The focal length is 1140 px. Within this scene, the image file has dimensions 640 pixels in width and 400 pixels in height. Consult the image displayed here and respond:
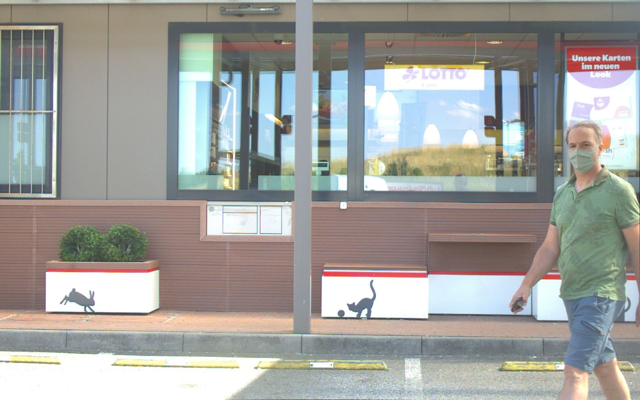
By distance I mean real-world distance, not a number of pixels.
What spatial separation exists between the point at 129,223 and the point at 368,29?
120 inches

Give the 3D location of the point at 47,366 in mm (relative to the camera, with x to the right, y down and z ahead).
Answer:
(-2116, 1323, 8925)

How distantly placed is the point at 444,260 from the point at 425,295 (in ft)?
1.79

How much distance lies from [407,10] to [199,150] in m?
2.50

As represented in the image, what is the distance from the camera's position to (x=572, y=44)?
13.4m

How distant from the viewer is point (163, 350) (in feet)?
31.6

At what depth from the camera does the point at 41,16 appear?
1152cm

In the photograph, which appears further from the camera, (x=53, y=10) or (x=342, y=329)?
(x=53, y=10)

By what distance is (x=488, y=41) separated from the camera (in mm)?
13178

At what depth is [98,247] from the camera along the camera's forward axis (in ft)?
36.3

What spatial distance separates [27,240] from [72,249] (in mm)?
648

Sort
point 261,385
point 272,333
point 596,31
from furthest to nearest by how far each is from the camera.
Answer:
point 596,31, point 272,333, point 261,385

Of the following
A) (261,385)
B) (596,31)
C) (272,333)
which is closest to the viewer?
(261,385)

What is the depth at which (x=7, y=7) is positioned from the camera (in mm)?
11547

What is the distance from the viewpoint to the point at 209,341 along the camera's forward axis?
31.4ft

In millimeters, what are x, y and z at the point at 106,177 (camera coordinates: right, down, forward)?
(-2117, -186, 11459)

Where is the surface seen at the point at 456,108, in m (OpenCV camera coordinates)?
(2.22, -1.40, 18.32)

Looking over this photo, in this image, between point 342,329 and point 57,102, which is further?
point 57,102

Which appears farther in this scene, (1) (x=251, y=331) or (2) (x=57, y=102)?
(2) (x=57, y=102)

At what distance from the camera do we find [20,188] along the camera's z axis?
11.5 m

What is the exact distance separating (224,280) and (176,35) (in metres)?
2.48

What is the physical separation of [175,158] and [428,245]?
8.70 ft

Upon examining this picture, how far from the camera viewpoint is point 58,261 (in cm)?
1144
